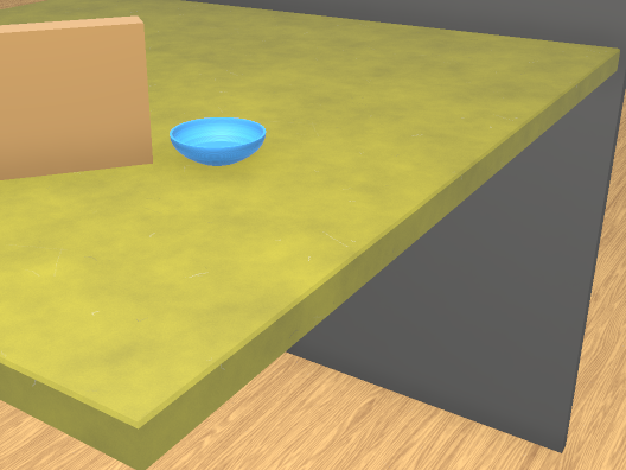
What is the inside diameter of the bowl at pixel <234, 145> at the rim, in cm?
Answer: 7.7
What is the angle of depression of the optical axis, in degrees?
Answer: 25
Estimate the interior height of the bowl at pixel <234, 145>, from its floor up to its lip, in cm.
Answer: 1.8
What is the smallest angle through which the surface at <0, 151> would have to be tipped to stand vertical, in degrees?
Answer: 0
